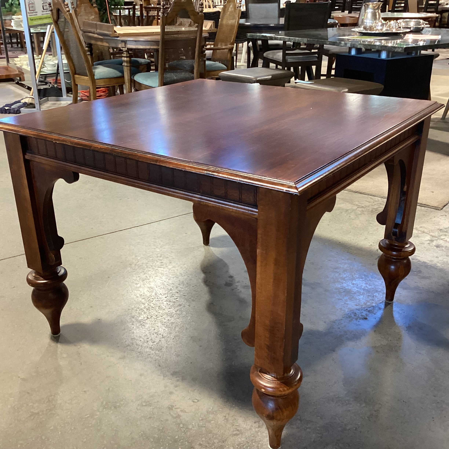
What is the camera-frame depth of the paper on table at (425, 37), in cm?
326.4
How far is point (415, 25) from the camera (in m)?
3.861
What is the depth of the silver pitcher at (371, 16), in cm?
351.0
